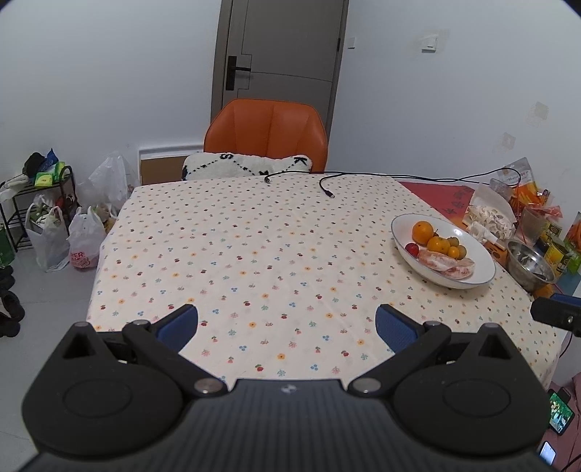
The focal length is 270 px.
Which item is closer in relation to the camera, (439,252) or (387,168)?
(439,252)

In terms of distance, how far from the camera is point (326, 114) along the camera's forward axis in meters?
1.846

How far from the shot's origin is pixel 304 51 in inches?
59.73

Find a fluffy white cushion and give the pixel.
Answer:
[246, 165]

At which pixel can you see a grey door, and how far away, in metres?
(286, 48), 1.468 metres

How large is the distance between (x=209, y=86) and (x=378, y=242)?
5.157 ft

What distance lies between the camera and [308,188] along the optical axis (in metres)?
0.622

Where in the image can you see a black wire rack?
[23, 192]

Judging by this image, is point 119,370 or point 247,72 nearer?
point 119,370

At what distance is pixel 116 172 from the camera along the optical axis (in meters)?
1.315

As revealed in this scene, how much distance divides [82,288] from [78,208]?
514mm

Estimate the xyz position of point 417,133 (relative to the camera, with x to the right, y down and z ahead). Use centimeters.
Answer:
(64.9, -54.8, 117.1)

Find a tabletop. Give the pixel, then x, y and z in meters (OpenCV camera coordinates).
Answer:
[254,262], at (-0.048, 0.027, 0.374)

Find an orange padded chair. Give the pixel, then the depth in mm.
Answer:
(266, 134), 1028 mm

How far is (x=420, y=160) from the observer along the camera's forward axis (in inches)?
46.96

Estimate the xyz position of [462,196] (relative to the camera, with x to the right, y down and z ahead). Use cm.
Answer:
(59.8, -15.9, 78.3)

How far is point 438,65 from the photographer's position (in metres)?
0.930

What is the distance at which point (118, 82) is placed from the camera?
1214mm

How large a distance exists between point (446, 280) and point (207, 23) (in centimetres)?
181.8

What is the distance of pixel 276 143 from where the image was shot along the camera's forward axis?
3.405 feet

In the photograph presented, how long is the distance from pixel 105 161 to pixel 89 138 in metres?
0.305
